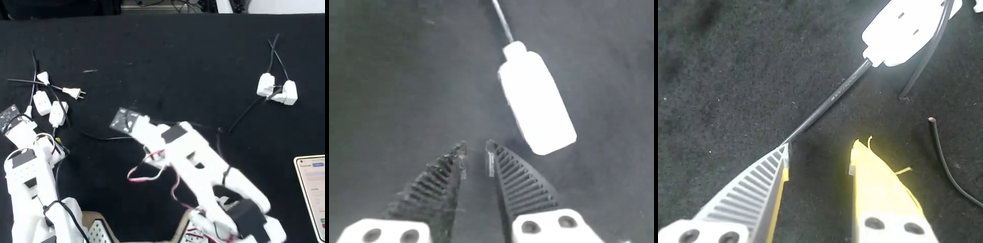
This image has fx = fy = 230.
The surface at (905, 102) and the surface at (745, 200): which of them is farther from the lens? The surface at (905, 102).
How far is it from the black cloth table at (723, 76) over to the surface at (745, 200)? 7.6 cm.
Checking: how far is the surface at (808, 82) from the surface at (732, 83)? 4.4 cm.
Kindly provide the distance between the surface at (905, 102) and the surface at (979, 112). 5.1 cm.
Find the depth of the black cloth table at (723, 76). 13.2 cm.
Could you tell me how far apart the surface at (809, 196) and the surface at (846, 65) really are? 8.4 cm.
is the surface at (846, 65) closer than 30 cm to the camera Yes.
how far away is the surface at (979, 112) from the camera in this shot 15.0 cm.
